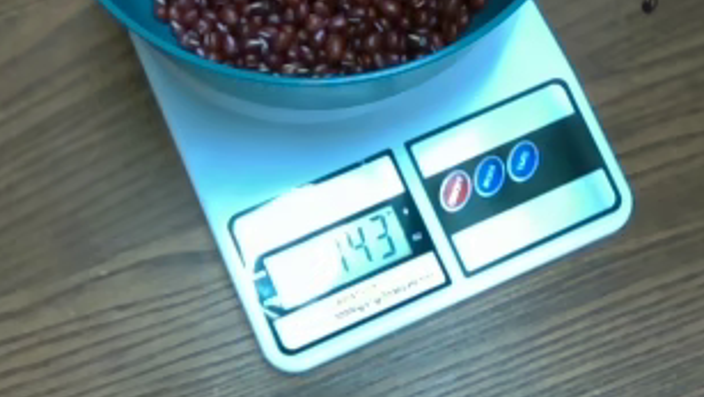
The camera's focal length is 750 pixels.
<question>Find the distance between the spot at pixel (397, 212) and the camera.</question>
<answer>about 28.2 centimetres</answer>
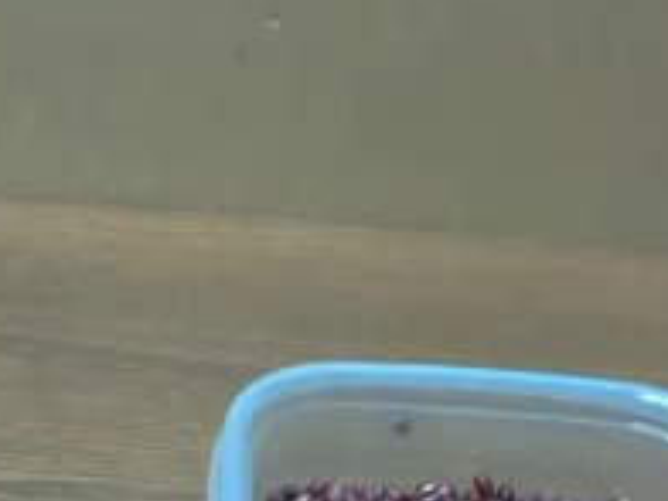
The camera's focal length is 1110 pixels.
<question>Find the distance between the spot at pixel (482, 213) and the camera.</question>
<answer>about 64.7 centimetres</answer>
